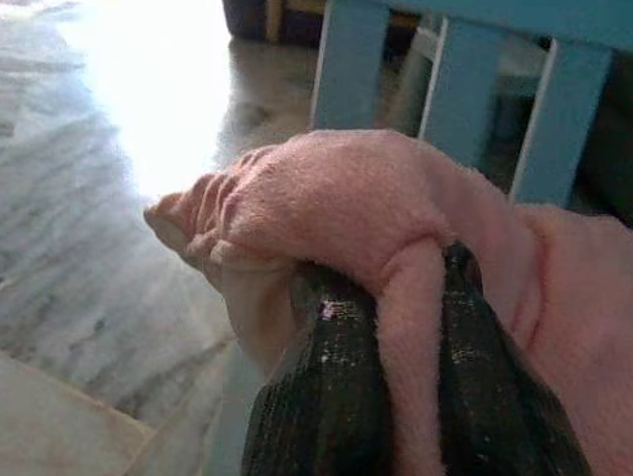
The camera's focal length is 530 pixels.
Prompt: Pixel (565,3) is how far from the camera?
(a) 38.3 centimetres
(b) 12.0 centimetres
(c) 6.7 centimetres
(d) 21.4 centimetres
Response: (a) 38.3 centimetres

Prompt: From this vantage point, how far off is pixel (202,146)?
(a) 236.9 centimetres
(b) 116.0 centimetres
(c) 483.8 centimetres
(d) 988.0 centimetres
Response: (b) 116.0 centimetres

Prompt: Compared with pixel (625,14), is pixel (620,374) closer to the camera?
(a) Yes
(b) No
Response: (a) Yes

